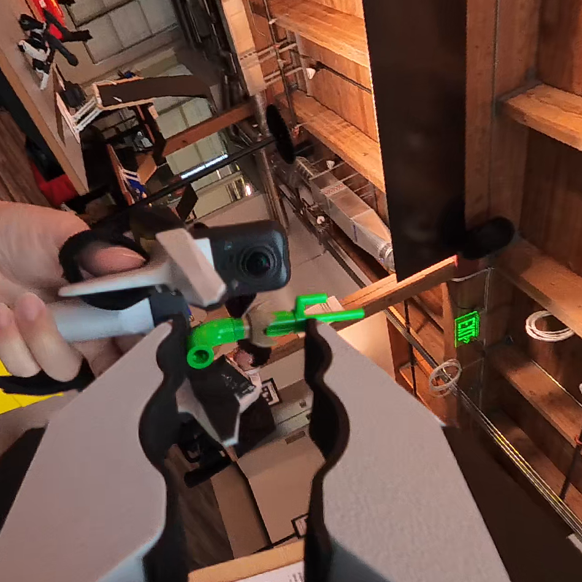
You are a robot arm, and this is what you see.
**Compute the depth of the point at (505, 339) in camera coordinates.**
5.00 m

**Distance between the point at (265, 419) and the point at (306, 554) please**
3.35 m

**In this image, which is closer: the point at (306, 554) or the point at (92, 321)?**
the point at (306, 554)

**Which sits closer to the camera, the point at (573, 230) or the point at (14, 219), in this frame?**
the point at (14, 219)

**the depth at the point at (382, 72)?**
3.15 m

**Determine whether the point at (265, 419) is positioned at a distance of less than 7 m from the camera.**
yes

